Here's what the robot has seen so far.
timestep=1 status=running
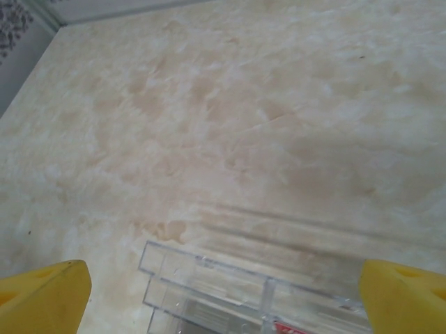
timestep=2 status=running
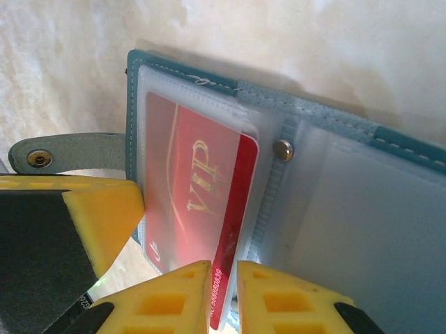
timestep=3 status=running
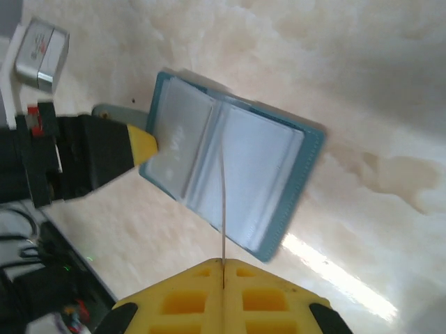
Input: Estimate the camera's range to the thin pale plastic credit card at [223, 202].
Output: 0.220 m
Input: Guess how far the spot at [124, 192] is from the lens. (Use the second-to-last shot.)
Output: 0.118 m
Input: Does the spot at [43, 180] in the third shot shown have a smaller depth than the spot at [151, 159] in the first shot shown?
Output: Yes
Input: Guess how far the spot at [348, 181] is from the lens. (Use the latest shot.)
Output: 0.171 m
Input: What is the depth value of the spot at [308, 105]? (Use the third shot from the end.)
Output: 0.338 m
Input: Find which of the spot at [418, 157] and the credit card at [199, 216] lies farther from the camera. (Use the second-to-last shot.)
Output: The credit card at [199, 216]
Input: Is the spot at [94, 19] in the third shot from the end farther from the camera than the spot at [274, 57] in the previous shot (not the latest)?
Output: Yes
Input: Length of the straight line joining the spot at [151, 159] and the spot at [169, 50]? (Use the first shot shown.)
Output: 0.220 m
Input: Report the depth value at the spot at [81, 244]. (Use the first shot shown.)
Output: 0.365 m
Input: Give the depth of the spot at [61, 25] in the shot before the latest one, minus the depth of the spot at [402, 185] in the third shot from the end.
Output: -0.107 m
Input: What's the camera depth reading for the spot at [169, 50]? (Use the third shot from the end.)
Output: 0.486 m
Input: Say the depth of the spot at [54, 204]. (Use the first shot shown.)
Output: 0.417 m
